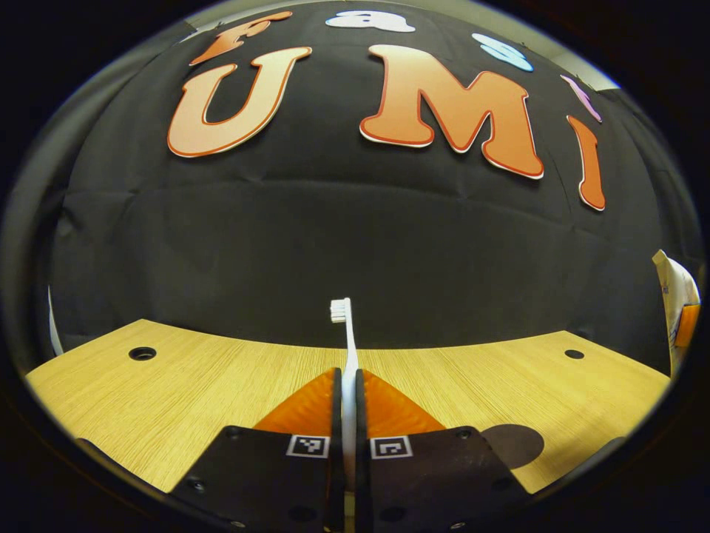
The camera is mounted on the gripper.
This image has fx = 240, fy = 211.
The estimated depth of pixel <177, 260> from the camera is 0.372 m.
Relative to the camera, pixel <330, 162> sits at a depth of 0.346 m.
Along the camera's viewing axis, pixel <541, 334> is 0.459 m out.
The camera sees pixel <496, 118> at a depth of 0.329 m.
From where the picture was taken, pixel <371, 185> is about 0.359 m away.
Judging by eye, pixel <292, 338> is 0.417 m from the camera.
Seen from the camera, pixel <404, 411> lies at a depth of 0.088 m.
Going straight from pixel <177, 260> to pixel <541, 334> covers 0.878 m.
